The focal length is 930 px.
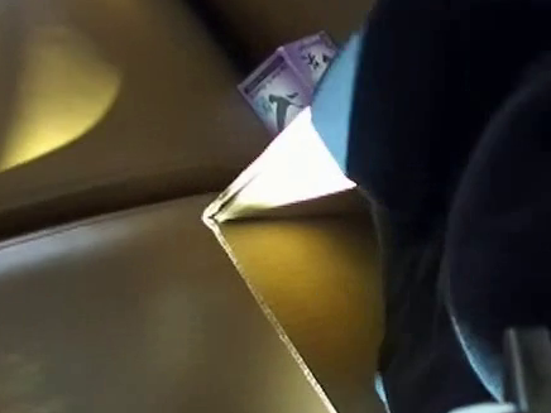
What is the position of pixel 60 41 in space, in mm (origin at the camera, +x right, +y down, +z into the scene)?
(-123, -96, 605)

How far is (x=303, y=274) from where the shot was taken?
0.531 meters

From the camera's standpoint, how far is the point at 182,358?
0.502 m

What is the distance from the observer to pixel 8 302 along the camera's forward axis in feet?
1.587

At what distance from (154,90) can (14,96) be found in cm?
10.1

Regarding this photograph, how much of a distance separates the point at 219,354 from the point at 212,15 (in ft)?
1.170

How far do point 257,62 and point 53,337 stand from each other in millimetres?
354

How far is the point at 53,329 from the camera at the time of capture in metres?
0.483

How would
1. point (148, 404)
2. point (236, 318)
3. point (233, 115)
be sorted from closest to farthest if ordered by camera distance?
1. point (148, 404)
2. point (236, 318)
3. point (233, 115)

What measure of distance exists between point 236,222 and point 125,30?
0.642 ft

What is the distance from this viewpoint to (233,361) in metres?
0.514

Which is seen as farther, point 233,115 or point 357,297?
point 233,115

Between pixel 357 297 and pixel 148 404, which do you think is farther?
pixel 357 297

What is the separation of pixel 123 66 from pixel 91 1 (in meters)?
0.059

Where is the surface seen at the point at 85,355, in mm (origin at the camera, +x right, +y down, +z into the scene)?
(-91, 74, 478)

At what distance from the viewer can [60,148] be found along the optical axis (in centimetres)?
55.6

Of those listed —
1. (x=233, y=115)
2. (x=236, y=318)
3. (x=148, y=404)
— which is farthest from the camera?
(x=233, y=115)

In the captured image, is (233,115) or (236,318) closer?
(236,318)

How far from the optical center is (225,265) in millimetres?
561

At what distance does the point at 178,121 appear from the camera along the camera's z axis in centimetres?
63.7

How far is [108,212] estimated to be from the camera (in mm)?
569

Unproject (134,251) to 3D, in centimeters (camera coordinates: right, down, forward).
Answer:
(-7.5, 2.6, 53.9)
